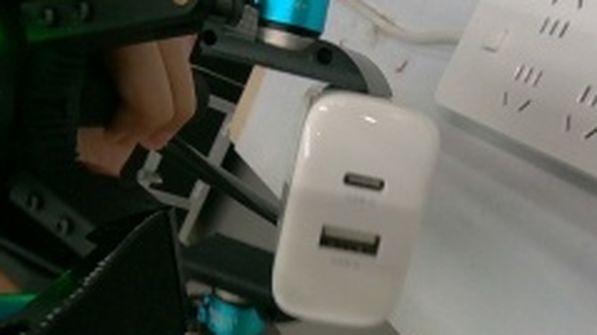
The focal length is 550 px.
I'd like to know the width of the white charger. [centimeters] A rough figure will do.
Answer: 3
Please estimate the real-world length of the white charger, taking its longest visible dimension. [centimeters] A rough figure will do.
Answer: 5
